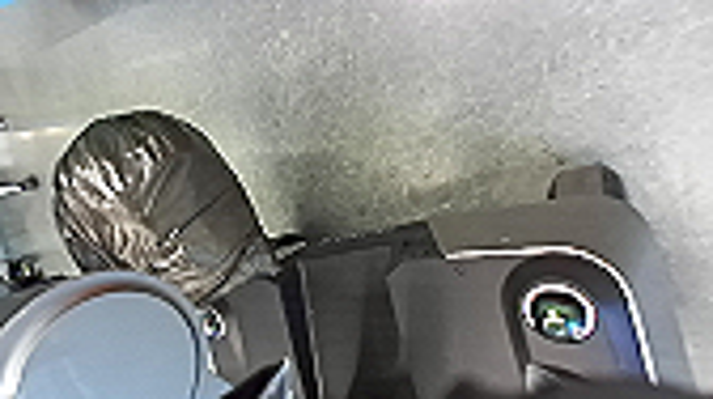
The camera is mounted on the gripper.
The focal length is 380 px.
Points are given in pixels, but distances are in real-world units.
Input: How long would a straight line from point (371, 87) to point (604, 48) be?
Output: 34.8 cm.
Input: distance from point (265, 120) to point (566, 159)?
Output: 59.1 cm.
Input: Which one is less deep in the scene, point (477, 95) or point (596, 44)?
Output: Point (596, 44).
